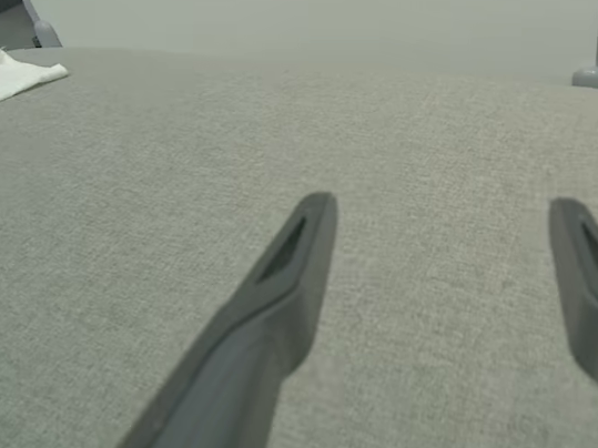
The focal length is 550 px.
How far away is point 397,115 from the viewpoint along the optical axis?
318mm

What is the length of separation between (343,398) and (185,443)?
4.61 inches

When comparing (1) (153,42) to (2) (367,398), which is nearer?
(2) (367,398)

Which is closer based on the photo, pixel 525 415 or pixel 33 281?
pixel 525 415

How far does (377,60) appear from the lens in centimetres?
71.2

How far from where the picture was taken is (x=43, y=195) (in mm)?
327

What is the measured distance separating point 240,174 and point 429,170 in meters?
0.10

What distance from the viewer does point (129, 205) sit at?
297mm

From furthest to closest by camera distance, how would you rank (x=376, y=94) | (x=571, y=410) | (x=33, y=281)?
(x=376, y=94) → (x=33, y=281) → (x=571, y=410)

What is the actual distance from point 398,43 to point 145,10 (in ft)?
1.46

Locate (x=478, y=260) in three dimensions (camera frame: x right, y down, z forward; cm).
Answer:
(7.0, 1.5, 20.8)

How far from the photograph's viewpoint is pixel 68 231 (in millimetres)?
293

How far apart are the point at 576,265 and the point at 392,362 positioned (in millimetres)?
111

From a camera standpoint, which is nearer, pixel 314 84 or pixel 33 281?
pixel 33 281

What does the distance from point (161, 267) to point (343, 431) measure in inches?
4.59

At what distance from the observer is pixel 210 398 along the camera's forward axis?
0.242 feet

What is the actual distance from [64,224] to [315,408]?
0.575 ft

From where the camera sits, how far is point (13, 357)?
0.24 meters

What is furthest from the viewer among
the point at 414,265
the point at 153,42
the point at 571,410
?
the point at 153,42

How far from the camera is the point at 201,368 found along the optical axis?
0.08 m

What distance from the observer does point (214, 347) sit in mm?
80

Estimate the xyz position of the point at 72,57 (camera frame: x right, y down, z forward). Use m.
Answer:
(-0.200, -0.153, 0.549)

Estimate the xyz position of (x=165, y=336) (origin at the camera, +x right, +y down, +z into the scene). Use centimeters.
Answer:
(-4.6, 4.0, 22.1)
